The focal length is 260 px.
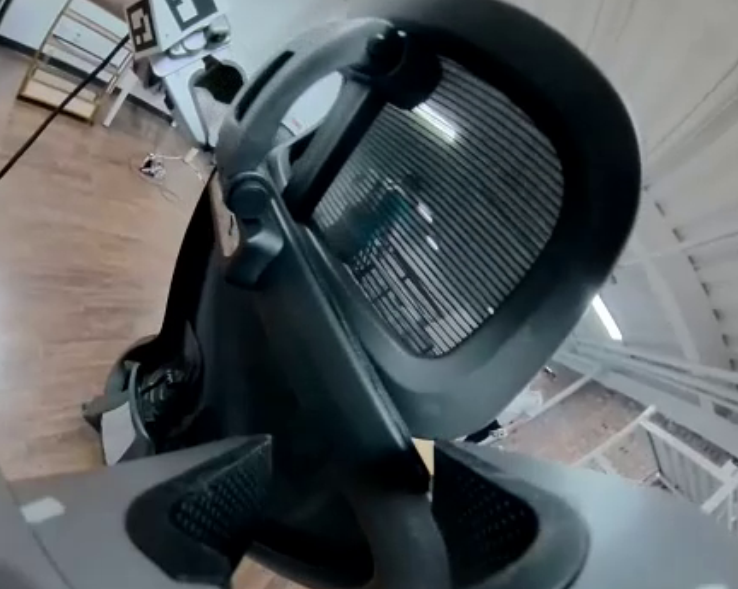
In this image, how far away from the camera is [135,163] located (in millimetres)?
1491

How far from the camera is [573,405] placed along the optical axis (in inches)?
114.65

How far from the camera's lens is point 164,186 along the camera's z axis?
5.546 feet

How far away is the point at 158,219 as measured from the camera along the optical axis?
1.45 m

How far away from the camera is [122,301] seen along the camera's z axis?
3.116 feet

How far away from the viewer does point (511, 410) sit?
2526mm

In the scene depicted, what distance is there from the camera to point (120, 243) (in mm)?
1086

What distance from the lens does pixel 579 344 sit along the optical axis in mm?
3946

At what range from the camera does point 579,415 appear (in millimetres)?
2634
